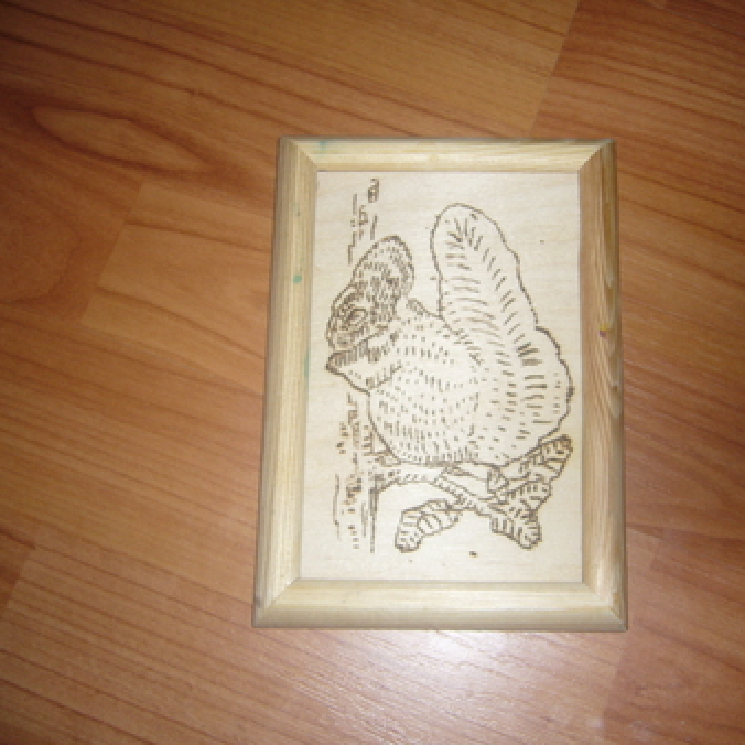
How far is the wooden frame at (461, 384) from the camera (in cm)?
38.8
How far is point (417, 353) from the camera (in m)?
0.380
